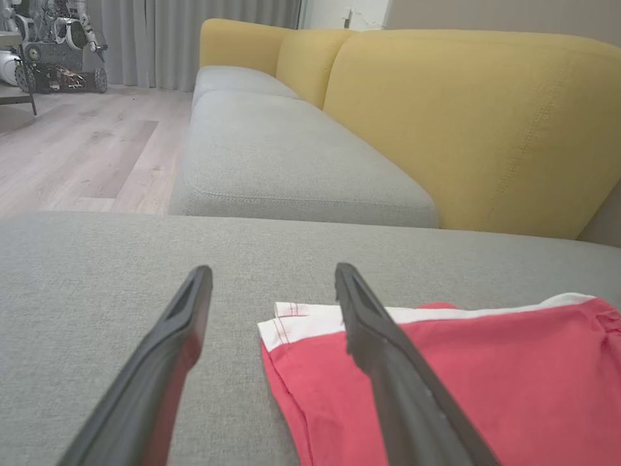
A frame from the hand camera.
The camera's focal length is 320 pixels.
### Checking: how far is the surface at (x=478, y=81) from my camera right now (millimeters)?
705 mm

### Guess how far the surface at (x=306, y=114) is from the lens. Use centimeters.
114.6 cm

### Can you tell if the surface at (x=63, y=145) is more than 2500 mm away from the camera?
no

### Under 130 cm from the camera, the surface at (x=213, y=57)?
no

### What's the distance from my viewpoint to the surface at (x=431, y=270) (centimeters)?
37.1 cm

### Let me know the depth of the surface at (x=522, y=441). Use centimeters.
19.1 cm

